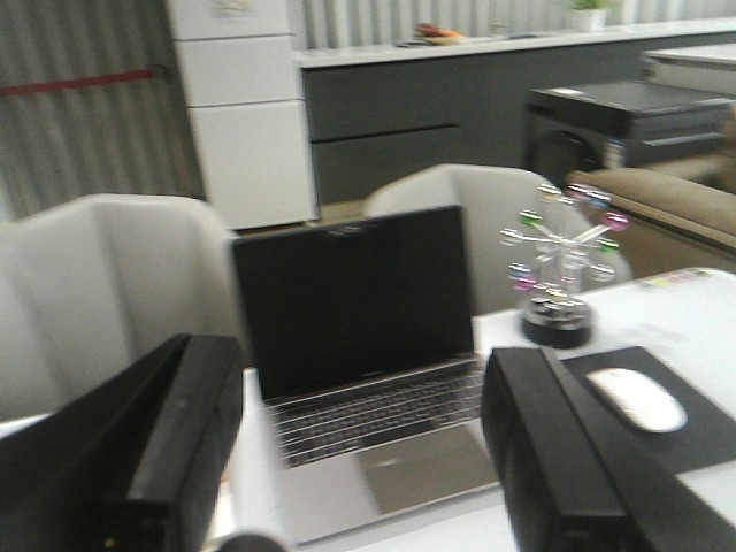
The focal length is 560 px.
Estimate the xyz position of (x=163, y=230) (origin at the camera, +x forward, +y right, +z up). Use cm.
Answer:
(97.3, -35.2, 3.4)

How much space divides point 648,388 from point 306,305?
408mm

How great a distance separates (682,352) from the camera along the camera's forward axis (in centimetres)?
75.9

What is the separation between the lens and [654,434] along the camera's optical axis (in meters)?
0.621

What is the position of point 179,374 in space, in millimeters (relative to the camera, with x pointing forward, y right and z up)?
(97, -32, -21)

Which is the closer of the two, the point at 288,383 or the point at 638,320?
the point at 288,383

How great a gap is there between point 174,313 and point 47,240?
0.758ft

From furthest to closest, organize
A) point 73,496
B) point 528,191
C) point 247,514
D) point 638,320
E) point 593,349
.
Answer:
point 528,191 → point 638,320 → point 593,349 → point 247,514 → point 73,496

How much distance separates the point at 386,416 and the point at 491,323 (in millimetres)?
266

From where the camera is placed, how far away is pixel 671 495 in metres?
0.071

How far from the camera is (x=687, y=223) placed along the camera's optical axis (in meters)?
1.468

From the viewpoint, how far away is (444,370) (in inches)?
28.76

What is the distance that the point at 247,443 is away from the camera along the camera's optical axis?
64.2cm

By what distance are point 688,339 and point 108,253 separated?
2.987 feet

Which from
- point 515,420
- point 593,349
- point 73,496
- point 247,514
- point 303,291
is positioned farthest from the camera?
point 593,349

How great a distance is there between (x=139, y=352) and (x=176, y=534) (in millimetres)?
1030

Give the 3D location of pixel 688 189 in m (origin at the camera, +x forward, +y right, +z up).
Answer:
(1.533, 0.860, 0.165)

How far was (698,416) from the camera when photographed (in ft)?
2.107

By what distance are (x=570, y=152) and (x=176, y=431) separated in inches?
88.04

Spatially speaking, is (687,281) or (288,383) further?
(687,281)

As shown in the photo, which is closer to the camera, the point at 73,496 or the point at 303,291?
the point at 73,496

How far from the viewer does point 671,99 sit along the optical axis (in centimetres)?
197.7

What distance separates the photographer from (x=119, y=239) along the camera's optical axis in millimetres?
967
